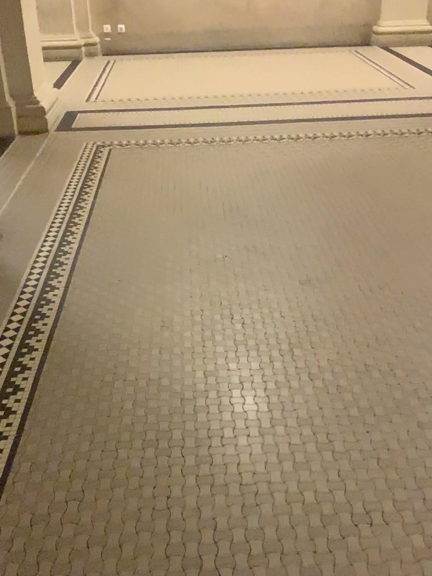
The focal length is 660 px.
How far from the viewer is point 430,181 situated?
12.9 feet

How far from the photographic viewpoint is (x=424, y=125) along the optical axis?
5084 mm

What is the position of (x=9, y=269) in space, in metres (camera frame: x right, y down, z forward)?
(-0.95, -0.09, 3.00)

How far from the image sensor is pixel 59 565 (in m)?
1.53

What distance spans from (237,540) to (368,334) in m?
1.09

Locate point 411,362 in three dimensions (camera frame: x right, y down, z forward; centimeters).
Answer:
(67, 26, 228)

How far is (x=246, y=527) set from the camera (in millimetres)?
1635

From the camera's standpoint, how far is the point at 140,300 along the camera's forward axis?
8.91 ft

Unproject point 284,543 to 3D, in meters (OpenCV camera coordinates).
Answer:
(0.17, 0.62, 1.59)

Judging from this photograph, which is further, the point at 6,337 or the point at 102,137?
the point at 102,137

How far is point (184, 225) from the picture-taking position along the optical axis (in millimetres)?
3413

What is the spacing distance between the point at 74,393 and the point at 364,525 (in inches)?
39.8

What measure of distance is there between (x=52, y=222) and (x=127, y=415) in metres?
1.73

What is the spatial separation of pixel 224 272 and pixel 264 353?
668 millimetres

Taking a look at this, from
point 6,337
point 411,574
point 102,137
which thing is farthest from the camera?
point 102,137

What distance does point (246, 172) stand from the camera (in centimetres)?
416

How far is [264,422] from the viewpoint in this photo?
6.59 feet

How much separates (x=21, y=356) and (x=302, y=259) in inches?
52.9

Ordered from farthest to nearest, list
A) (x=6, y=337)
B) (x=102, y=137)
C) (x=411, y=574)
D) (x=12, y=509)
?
(x=102, y=137), (x=6, y=337), (x=12, y=509), (x=411, y=574)

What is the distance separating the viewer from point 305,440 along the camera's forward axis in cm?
193

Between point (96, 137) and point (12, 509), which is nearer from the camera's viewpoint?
point (12, 509)

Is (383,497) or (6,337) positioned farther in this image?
(6,337)

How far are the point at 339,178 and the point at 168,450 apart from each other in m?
2.56
